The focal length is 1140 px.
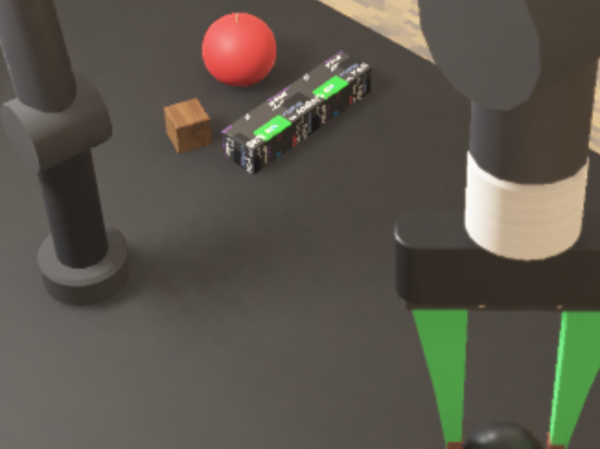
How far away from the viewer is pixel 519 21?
1.308 ft

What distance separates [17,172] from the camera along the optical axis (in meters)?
1.17

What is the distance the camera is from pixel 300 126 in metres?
1.18

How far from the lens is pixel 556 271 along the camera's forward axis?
49.8 centimetres

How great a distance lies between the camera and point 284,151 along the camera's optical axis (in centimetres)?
118.0

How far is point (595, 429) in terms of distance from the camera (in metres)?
0.94

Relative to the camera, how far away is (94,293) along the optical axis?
40.34 inches

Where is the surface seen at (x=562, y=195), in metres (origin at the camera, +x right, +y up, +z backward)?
(0.106, 0.012, -0.464)

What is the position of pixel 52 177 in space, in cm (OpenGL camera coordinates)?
(-20.6, 3.9, -94.5)

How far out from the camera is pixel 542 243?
18.78 inches

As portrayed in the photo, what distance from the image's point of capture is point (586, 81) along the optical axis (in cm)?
43.7

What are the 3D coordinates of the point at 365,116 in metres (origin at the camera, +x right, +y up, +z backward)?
(0.070, 0.115, -1.223)
